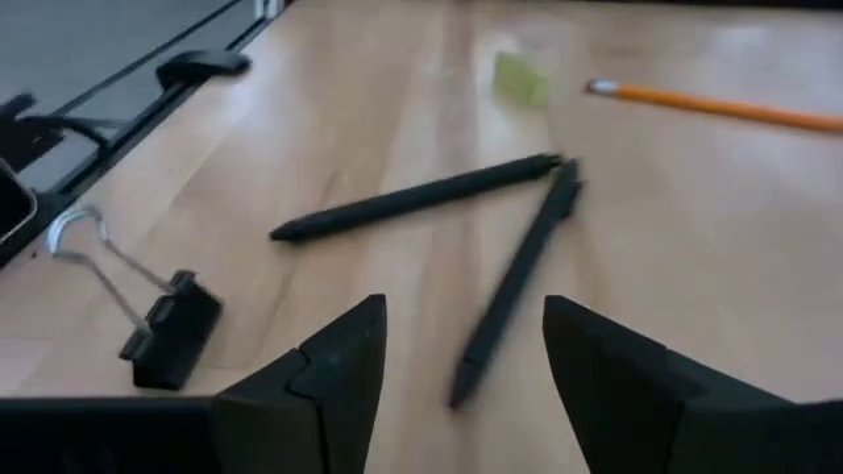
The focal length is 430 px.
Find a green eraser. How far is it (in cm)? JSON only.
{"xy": [519, 79], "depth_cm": 27.5}
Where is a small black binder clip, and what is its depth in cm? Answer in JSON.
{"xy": [162, 349], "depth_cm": 12.4}
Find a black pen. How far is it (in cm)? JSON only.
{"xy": [557, 206], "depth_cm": 18.7}
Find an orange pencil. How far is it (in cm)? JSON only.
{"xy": [603, 87], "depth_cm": 28.5}
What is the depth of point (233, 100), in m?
0.268
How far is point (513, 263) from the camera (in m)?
0.160
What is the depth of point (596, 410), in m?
0.079
